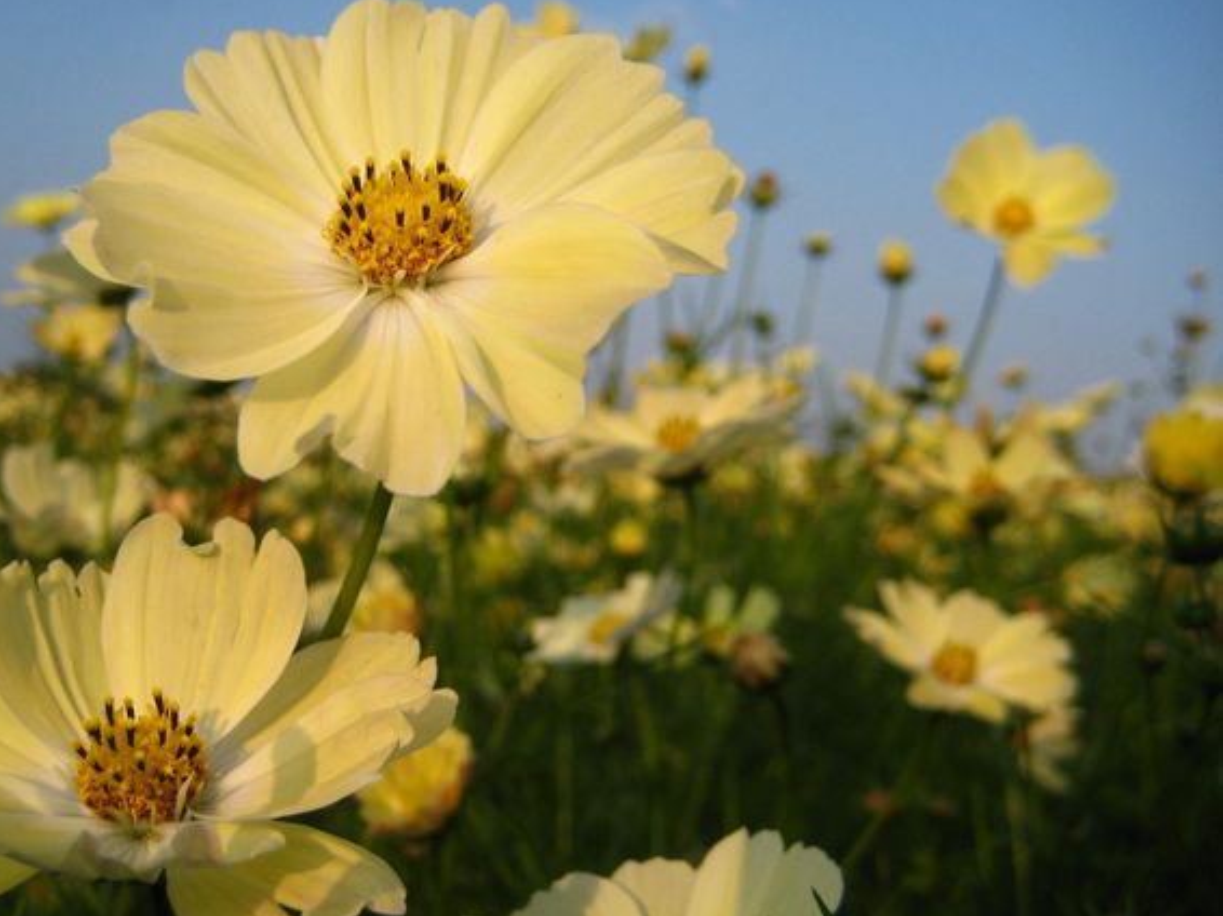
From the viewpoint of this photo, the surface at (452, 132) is 186 millimeters away.
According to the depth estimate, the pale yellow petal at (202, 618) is 164 millimeters from the camera.
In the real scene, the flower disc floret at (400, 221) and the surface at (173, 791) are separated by 60 millimeters, point to point.
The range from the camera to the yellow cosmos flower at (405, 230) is 175 millimeters.
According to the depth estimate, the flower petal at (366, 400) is 162 millimeters from the camera.
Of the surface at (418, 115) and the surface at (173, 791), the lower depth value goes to the surface at (173, 791).
